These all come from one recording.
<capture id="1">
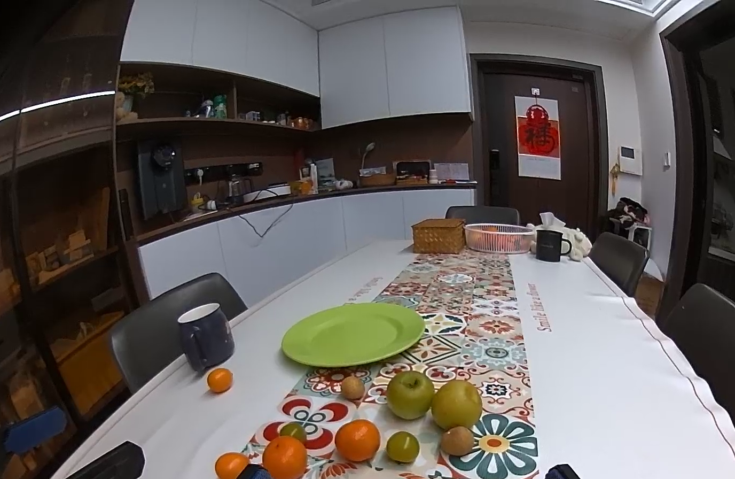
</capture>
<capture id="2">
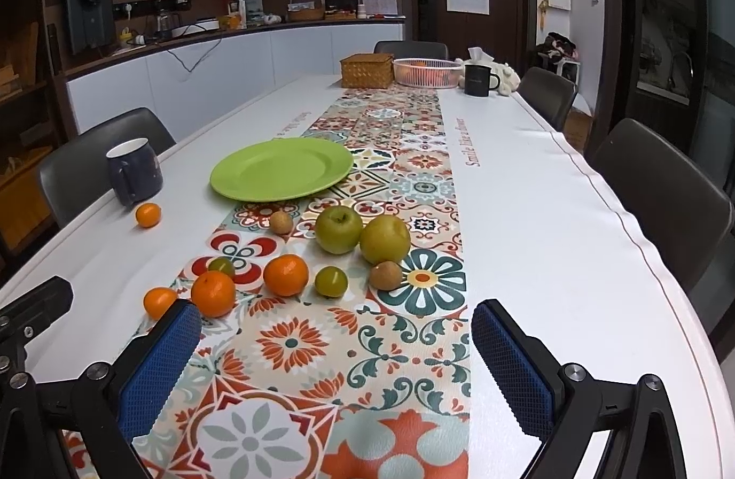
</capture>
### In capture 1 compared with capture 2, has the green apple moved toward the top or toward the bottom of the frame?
toward the bottom

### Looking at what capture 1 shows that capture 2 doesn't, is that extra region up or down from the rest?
up

